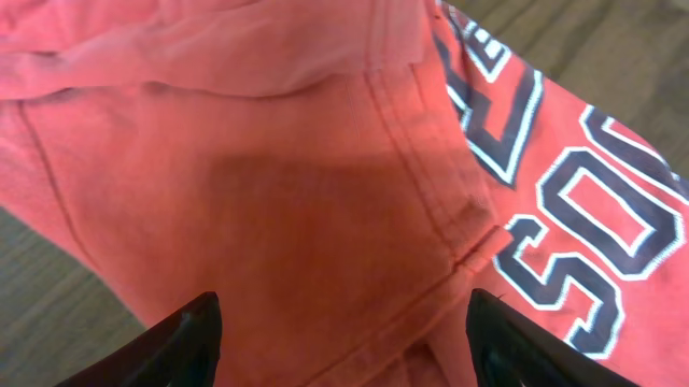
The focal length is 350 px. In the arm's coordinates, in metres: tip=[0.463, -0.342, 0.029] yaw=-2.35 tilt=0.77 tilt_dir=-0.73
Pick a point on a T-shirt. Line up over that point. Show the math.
T-shirt: pixel (312, 157)
Where the gripper would land: (343, 319)
Gap right in the image ≈ -0.012 m
Gap up in the image ≈ 0.056 m
Image right, in the arm's axes = (cos(yaw), sin(yaw)) = (cos(-2.35), sin(-2.35)) = (-0.703, -0.711)
Image up, in the arm's axes = (-sin(yaw), cos(yaw)) = (0.711, -0.703)
Move = gap right × image right + gap up × image up = -0.012 × (-0.703, -0.711) + 0.056 × (0.711, -0.703) = (0.048, -0.031) m
Goal = tip + move = (0.463, -0.342) + (0.048, -0.031) = (0.511, -0.373) m
Distance to move = √(0.048² + (-0.031)²) = 0.057 m
Already lined up (within 0.02 m)? 0.057 ≥ 0.02, so no
